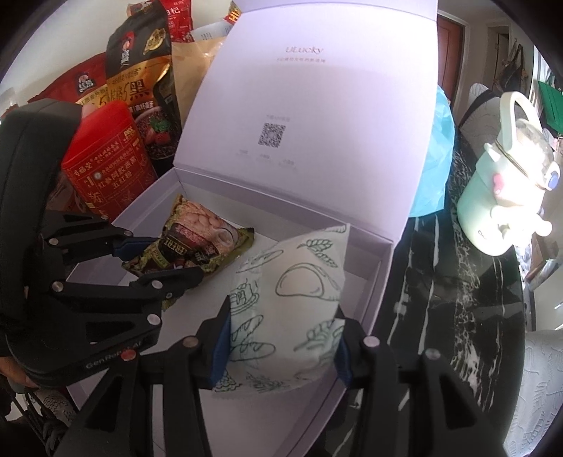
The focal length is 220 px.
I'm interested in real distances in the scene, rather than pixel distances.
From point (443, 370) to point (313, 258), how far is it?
0.07 meters

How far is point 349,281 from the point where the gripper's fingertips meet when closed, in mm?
72

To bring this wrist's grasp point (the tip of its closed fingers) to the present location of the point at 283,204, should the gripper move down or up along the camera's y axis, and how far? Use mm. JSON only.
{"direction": "up", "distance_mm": 66}

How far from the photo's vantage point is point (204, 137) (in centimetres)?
18.0

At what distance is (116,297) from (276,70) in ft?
0.66

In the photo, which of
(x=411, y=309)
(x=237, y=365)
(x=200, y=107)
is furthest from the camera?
(x=200, y=107)

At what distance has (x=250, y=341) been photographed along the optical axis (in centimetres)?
8.4

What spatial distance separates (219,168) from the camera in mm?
177

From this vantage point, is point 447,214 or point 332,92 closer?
point 332,92

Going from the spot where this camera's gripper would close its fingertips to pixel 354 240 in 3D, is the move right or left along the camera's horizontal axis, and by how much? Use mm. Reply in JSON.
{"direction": "right", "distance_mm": 52}

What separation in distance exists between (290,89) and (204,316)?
0.20 meters

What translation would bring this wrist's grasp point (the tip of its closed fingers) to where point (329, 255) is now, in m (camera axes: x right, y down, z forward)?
(0.020, -0.031, -0.039)

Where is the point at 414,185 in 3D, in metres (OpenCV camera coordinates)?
(0.088, -0.038, 0.117)

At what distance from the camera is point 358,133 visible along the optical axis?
126mm

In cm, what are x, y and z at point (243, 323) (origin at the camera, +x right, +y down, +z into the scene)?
(-1.6, 3.6, 9.0)

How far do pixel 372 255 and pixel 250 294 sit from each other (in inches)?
3.73

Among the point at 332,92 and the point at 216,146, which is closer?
the point at 332,92

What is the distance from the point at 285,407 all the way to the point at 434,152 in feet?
0.74

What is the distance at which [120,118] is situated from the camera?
0.15 m

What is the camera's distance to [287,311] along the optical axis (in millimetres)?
82

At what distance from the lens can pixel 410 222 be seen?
21.4 centimetres

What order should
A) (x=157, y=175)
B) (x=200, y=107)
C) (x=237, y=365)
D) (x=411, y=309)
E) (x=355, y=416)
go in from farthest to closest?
1. (x=157, y=175)
2. (x=200, y=107)
3. (x=411, y=309)
4. (x=355, y=416)
5. (x=237, y=365)

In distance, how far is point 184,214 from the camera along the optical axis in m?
0.16

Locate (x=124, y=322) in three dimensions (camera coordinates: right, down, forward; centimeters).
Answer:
(-7.1, 3.6, 7.5)

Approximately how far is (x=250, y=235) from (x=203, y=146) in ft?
0.32

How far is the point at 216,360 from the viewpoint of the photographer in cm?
7.0

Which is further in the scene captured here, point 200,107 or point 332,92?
point 200,107
